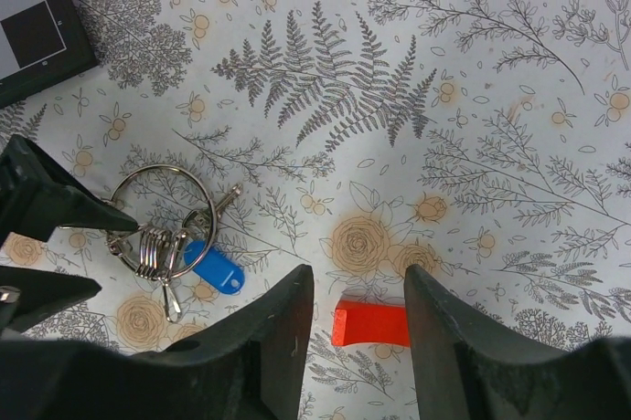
the red block offset from the jaw tips along pointing direction (centimeters): 4
hand lateral shift for the silver key seen at x=198, y=216 (centimeters): left by 12
left/right shift for the blue-capped key seen at x=218, y=269 (centimeters): left by 10
